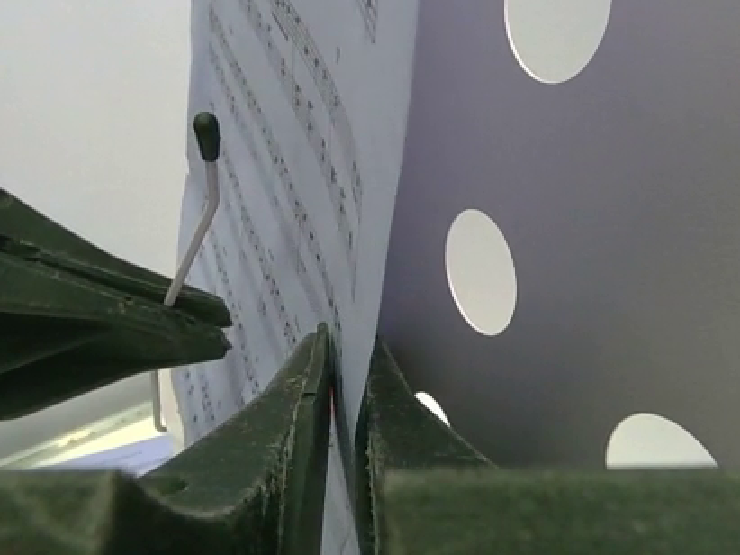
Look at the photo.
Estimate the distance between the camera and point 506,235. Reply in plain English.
In camera coordinates, point 506,235 has a depth of 107 mm.
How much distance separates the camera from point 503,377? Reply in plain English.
The distance between the lens and point 503,377 is 113 mm.
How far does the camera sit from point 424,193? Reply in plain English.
By my estimate, point 424,193 is 131 mm from the camera.
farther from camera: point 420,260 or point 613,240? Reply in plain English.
Between point 420,260 and point 613,240, the one lying at greater depth is point 420,260.
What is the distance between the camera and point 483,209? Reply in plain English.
From the viewpoint of this photo, point 483,209 is 113 mm away.
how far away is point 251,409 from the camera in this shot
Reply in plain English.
The picture puts point 251,409 at a depth of 102 mm.
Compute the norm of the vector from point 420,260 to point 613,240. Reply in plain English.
The 3D distance between point 420,260 and point 613,240 comes to 53 mm.
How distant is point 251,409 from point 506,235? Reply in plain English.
The segment joining point 506,235 and point 251,409 has a length of 46 mm.
